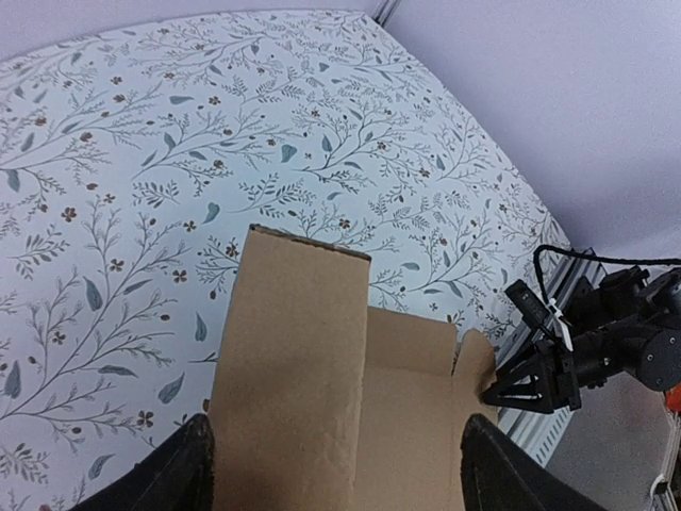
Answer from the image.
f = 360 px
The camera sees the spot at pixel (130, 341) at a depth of 27.0 cm.
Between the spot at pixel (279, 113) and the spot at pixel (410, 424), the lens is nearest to the spot at pixel (410, 424).
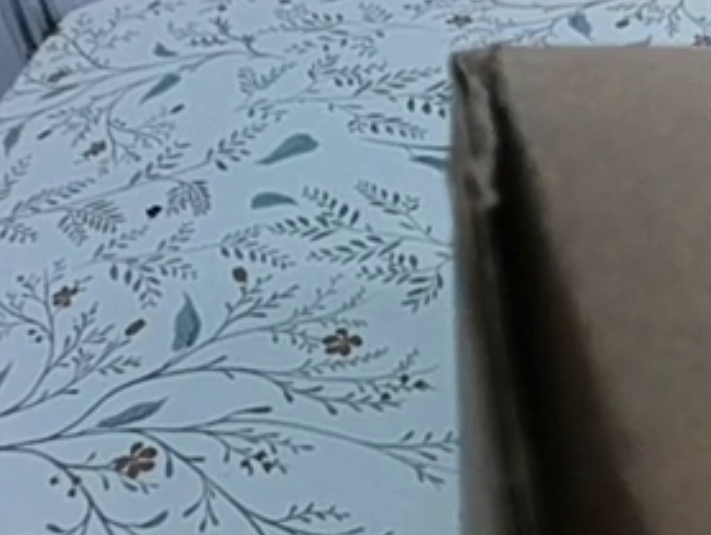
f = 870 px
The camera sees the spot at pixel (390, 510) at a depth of 28.1 cm.
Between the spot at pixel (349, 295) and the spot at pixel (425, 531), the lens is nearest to the spot at pixel (425, 531).
